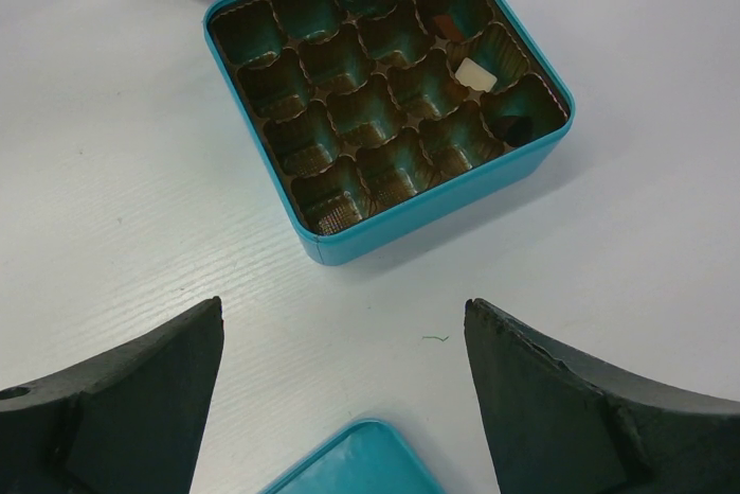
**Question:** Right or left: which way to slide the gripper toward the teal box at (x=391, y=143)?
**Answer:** Right.

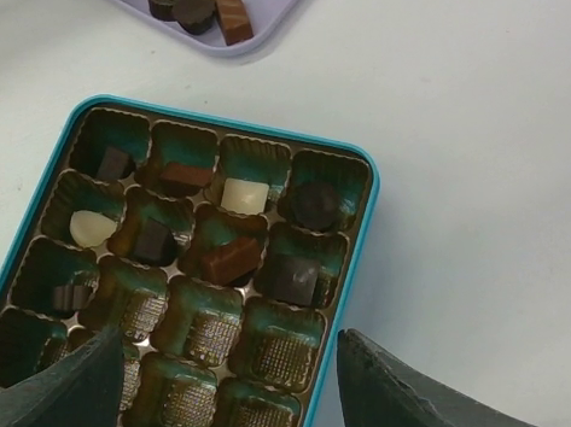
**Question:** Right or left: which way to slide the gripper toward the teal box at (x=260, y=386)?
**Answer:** Right.

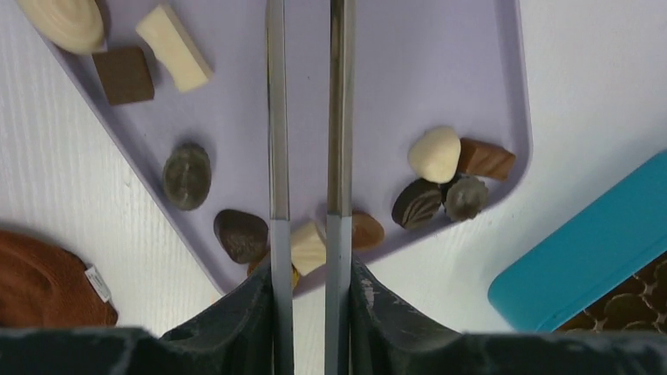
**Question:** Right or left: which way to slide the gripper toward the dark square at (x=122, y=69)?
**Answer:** Left.

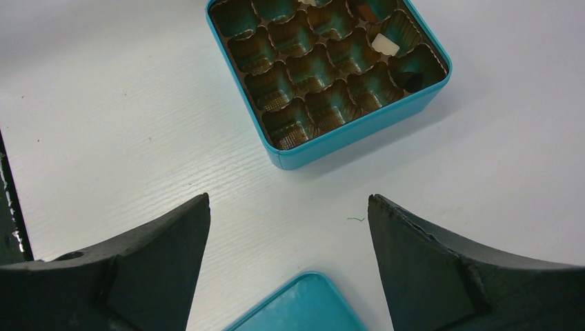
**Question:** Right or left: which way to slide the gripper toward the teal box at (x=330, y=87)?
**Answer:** Right.

